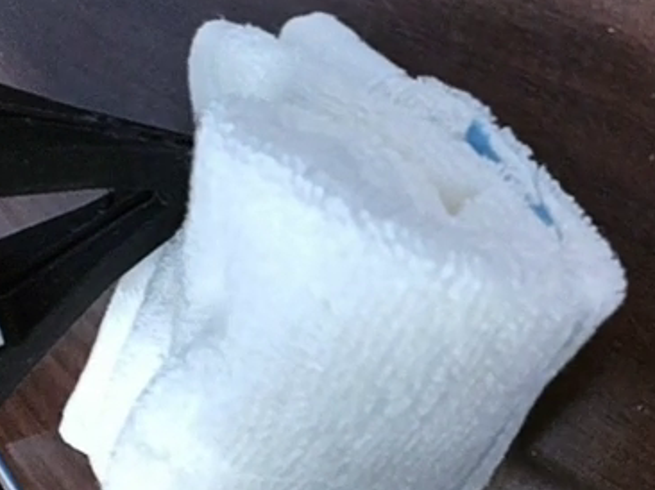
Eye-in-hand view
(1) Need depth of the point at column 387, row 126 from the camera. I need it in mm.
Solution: 94
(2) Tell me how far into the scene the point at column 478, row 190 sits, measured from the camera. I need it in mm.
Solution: 86
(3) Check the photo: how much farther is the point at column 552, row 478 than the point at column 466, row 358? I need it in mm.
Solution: 32
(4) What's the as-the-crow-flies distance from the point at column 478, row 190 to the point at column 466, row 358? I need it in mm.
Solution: 25
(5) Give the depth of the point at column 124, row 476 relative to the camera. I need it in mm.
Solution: 99
